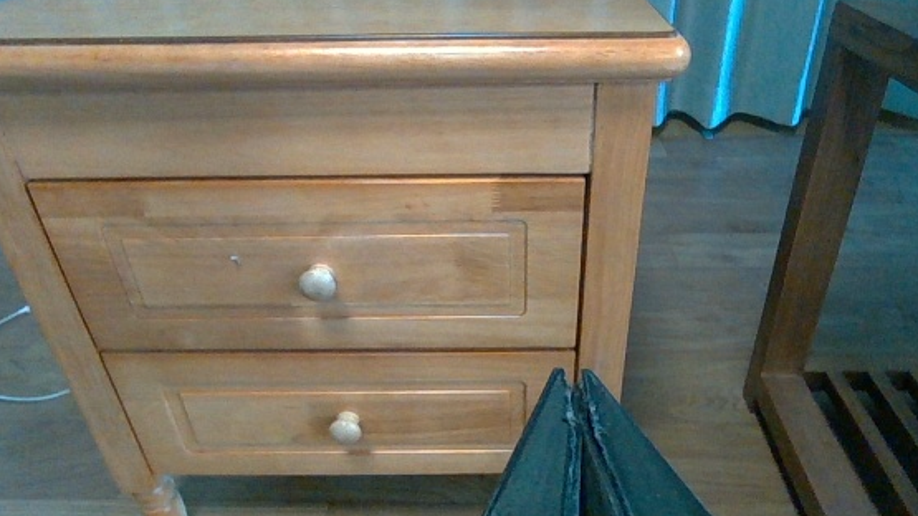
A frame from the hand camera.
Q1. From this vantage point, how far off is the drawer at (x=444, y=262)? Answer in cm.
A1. 46.3 cm

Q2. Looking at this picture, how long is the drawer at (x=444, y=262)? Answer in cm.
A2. 36.8 cm

